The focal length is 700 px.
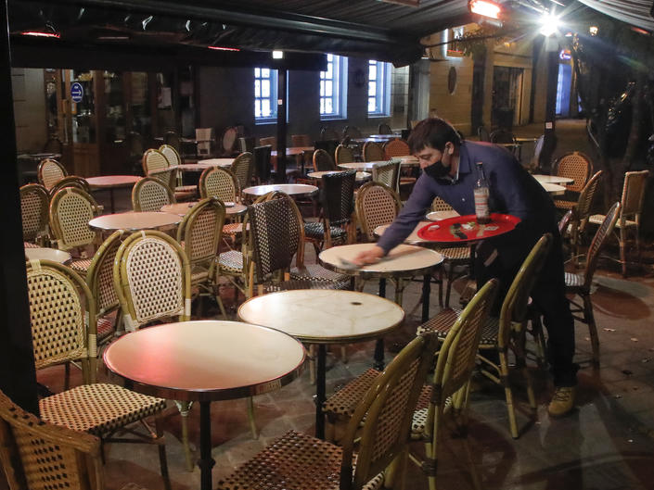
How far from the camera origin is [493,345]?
3.53m

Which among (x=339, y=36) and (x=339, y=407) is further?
(x=339, y=36)

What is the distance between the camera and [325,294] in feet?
10.9

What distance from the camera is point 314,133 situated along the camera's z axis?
56.9ft

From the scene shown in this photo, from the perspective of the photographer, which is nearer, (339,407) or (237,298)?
(339,407)

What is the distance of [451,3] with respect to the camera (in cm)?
875

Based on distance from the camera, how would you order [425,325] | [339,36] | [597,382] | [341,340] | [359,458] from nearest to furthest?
[359,458], [341,340], [425,325], [597,382], [339,36]

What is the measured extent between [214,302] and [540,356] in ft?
8.63

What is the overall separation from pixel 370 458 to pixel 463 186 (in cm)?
226

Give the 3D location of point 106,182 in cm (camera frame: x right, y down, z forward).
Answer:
(-248, -71, 776)

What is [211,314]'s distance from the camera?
18.0ft

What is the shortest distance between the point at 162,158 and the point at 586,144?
15.1m

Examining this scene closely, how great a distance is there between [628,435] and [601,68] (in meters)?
7.10

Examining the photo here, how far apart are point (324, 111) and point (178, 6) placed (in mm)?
11963

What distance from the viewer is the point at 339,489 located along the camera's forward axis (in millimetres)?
2006

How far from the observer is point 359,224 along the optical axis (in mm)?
5302

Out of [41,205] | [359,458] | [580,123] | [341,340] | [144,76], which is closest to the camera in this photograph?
[359,458]

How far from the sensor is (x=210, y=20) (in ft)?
21.6

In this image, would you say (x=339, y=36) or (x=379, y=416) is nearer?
(x=379, y=416)

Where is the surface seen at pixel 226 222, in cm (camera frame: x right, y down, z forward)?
(-98, -22, 678)

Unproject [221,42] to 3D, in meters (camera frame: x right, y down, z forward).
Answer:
(-1.05, -2.01, 6.97)

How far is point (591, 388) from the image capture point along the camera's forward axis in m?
4.29

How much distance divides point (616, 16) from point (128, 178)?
5.50 meters
